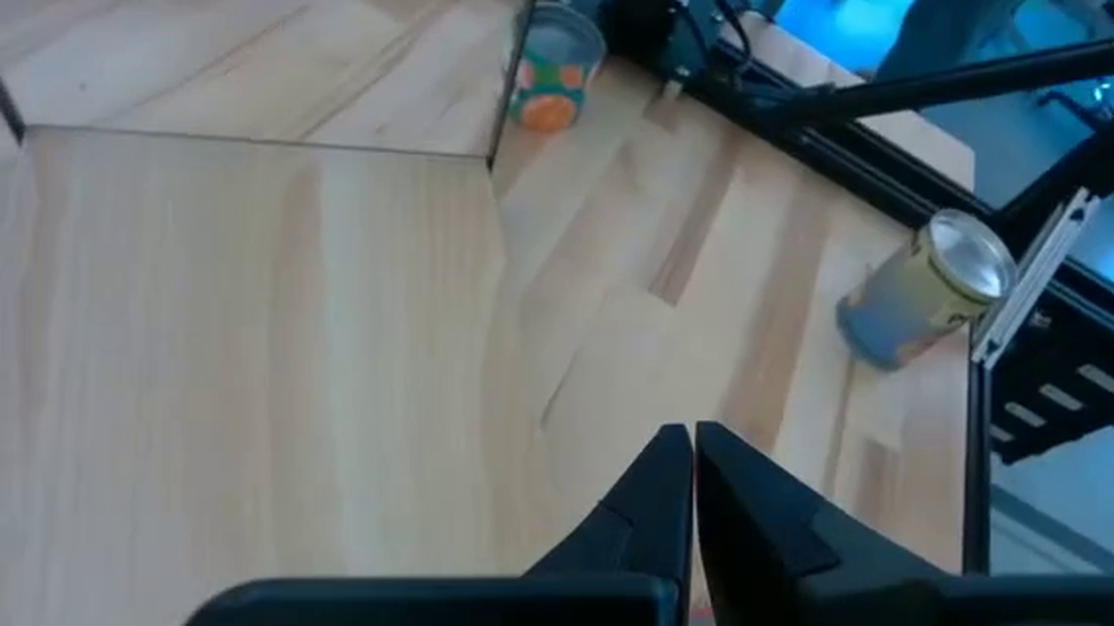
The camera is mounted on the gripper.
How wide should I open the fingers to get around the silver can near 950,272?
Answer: It's about 6 centimetres across.
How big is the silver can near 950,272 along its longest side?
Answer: 12 centimetres.
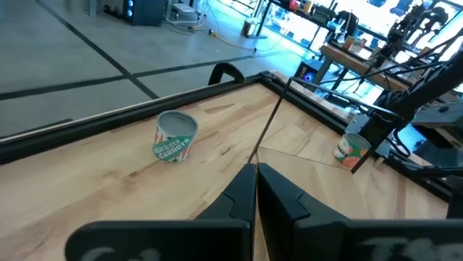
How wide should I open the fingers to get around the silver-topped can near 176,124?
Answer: It's about 6 centimetres across.
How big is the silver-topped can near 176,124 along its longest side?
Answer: 8 centimetres.
